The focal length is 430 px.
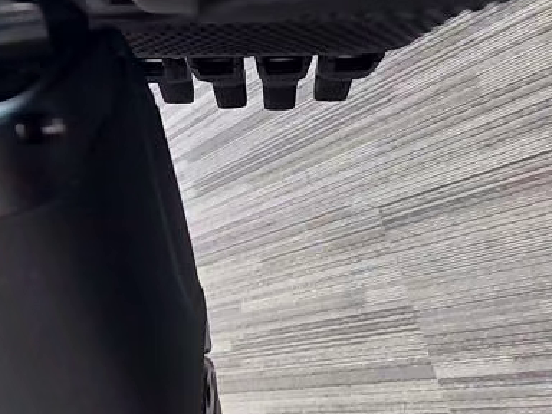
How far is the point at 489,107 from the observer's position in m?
0.577

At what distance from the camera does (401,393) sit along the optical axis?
2.219ft

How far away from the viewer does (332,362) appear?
738 mm

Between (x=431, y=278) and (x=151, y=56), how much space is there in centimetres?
62.0

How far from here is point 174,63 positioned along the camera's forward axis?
10.2cm

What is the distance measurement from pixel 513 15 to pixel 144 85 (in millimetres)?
633

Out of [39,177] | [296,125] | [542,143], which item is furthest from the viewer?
[296,125]

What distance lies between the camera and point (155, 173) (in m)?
0.061

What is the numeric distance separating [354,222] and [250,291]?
25.1 centimetres

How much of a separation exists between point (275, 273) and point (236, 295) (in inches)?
4.15

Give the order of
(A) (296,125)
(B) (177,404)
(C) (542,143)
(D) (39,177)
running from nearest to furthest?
(D) (39,177)
(B) (177,404)
(C) (542,143)
(A) (296,125)

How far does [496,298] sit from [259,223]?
0.381 meters

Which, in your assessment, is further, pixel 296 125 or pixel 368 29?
pixel 296 125

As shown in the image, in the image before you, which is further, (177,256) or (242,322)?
(242,322)

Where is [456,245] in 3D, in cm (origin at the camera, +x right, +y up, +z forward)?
(23.9, -4.9, 61.3)

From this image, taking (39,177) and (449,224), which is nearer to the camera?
(39,177)

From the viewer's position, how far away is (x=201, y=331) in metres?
0.081

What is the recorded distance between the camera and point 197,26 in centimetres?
6.1

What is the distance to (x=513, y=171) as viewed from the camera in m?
0.567

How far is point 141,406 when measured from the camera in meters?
0.058

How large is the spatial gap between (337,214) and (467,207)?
18.9 cm

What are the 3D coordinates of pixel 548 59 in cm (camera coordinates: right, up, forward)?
(32.6, 17.8, 54.1)

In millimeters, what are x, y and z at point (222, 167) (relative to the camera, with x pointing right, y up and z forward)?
(-106, 77, 845)
